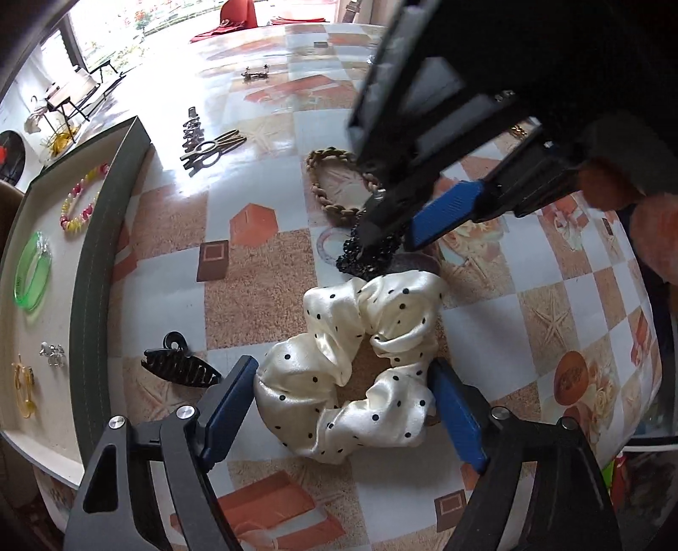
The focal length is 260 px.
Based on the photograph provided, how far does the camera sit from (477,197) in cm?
10.4

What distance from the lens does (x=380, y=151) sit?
7.3 centimetres

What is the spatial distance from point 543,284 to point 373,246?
14.2 cm

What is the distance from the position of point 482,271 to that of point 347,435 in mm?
130

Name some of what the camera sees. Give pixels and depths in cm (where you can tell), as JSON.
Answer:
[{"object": "scrunchie", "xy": [359, 369], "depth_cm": 13.0}, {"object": "bright window", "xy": [127, 30]}]

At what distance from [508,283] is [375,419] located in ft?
0.434

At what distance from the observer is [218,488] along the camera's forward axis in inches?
3.94

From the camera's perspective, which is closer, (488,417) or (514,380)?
(488,417)

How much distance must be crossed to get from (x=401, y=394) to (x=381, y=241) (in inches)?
3.03

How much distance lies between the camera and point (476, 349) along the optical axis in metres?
0.138

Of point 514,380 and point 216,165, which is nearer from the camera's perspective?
point 514,380

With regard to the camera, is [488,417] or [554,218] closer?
[488,417]

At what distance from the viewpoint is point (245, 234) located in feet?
0.487

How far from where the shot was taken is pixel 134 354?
11.8 centimetres

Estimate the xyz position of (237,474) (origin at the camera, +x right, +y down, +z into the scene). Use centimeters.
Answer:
(-5.6, 9.7, 10.5)

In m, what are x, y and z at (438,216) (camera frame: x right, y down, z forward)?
(0.050, -0.038, 0.126)

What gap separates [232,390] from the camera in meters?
0.085

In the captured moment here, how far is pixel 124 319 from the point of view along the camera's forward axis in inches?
4.87
